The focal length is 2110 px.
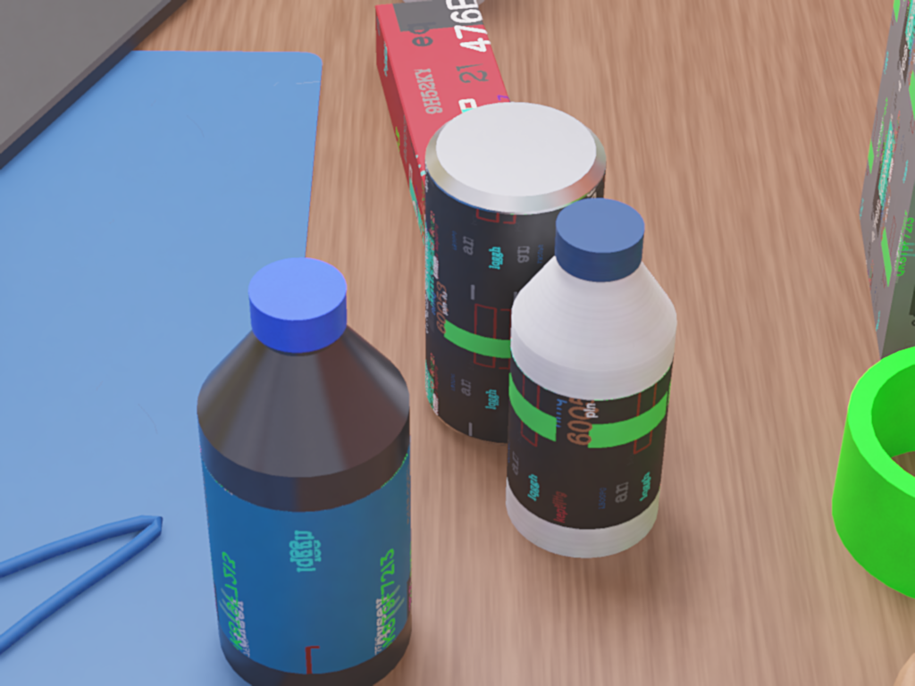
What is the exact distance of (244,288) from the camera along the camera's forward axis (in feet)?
2.926

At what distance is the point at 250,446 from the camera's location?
0.655 m

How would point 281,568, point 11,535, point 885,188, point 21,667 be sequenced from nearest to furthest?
point 281,568
point 21,667
point 11,535
point 885,188

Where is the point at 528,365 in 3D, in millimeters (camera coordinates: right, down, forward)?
(25, 8, 732)

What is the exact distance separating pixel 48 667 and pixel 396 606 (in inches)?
4.93

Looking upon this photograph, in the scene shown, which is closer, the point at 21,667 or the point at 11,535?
the point at 21,667

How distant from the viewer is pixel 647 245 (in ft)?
3.016

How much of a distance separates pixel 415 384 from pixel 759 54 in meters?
0.293

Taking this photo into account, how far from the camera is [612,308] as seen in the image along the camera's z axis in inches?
28.13

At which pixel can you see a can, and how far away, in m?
(492, 246), 0.754 m

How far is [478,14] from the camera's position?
994mm

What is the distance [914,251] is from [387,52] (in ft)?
0.908

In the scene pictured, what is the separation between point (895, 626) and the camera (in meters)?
0.755

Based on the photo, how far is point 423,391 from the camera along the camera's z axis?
33.33 inches

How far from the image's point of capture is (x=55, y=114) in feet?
3.210

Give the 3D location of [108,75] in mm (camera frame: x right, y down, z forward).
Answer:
(-168, -129, 1011)

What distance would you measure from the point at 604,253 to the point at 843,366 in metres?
0.196

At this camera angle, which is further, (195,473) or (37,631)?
(195,473)
